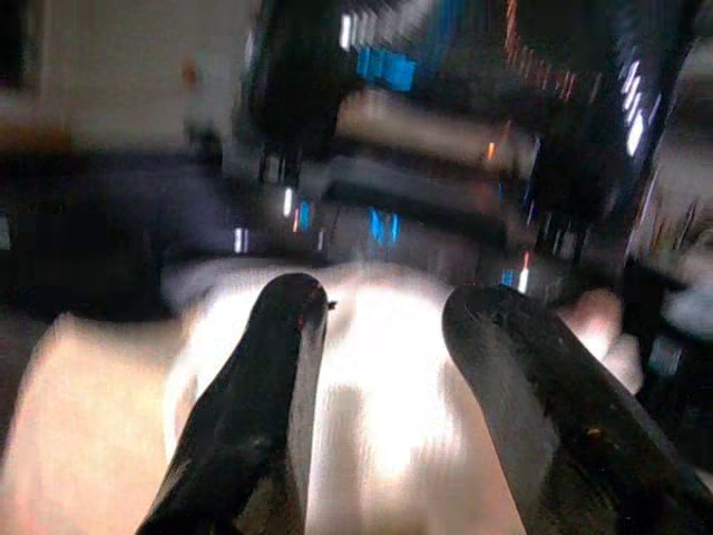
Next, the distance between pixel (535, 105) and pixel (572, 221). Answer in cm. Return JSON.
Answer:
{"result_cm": 12.9}
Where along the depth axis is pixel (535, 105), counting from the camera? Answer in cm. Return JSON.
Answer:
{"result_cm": 45.2}
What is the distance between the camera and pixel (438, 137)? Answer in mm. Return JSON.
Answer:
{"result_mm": 492}
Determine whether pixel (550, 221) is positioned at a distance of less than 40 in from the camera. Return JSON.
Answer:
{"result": true}
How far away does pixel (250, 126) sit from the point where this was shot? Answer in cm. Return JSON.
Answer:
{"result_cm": 52.7}
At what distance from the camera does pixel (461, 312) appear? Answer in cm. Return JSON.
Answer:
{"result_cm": 9.2}
